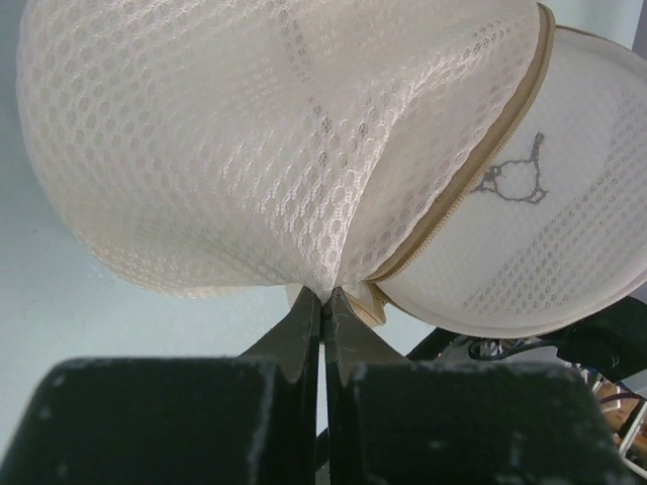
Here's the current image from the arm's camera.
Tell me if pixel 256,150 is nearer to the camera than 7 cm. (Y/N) N.
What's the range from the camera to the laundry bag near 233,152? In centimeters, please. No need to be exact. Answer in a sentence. I'd estimate 11 cm.
